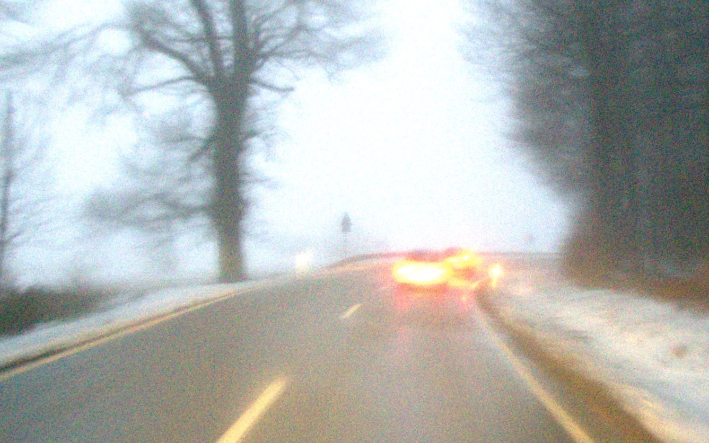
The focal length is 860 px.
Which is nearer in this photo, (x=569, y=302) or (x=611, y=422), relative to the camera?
(x=611, y=422)

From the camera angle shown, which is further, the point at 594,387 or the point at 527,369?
the point at 527,369

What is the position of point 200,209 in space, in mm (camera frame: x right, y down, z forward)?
(-6724, -487, 37993)

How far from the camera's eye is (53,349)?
38.1ft

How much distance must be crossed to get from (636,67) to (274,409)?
17.5m

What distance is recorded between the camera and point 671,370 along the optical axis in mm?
12716

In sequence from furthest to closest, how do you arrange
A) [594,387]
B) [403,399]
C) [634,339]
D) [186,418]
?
1. [634,339]
2. [594,387]
3. [403,399]
4. [186,418]

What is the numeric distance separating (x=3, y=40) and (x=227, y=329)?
6.88 meters

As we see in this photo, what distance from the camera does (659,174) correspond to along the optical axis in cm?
2026

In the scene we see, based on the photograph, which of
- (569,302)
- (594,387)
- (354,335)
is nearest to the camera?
(594,387)

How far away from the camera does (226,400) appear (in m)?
8.42

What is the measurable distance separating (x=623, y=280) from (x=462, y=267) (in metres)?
17.7

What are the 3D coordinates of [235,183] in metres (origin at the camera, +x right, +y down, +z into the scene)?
(-5.16, -1.58, 37.63)

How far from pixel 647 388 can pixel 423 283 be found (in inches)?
770

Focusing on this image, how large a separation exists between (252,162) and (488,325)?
21876mm

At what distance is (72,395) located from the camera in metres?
8.58

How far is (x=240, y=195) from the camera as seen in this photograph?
37.8 metres

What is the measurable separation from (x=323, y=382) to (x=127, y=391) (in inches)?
83.5

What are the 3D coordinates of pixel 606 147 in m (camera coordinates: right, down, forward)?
(9.20, -2.60, 30.81)

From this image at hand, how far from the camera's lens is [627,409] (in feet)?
26.8

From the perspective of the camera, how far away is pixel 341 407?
8.18m

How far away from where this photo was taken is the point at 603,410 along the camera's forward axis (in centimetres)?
847

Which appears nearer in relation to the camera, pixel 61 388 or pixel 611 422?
pixel 611 422
